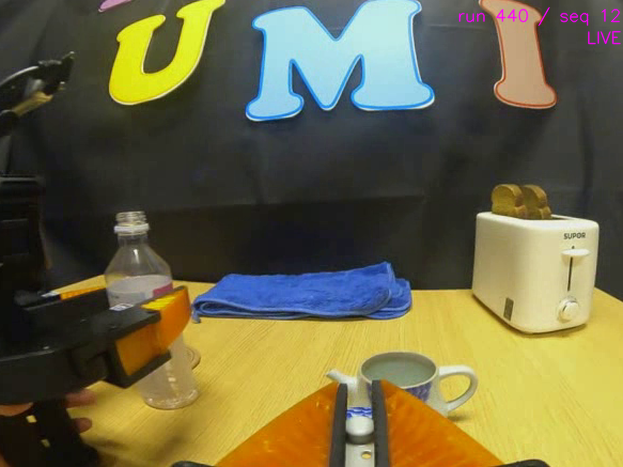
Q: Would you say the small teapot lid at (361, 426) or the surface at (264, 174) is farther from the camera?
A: surface at (264, 174)
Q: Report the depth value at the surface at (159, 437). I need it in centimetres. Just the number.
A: 21.9
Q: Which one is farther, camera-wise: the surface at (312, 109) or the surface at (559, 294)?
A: surface at (312, 109)
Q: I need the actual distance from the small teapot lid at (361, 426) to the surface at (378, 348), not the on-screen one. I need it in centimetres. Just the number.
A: 30.6
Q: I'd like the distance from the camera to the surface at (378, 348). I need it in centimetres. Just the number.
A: 38.9
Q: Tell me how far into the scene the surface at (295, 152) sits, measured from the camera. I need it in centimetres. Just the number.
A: 61.0
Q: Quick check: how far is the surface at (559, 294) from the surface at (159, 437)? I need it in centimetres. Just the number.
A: 46.4
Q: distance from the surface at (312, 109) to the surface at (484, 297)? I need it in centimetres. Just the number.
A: 47.6
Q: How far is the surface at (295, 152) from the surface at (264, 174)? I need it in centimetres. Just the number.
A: 7.5
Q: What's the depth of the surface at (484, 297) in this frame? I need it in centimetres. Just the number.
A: 47.8
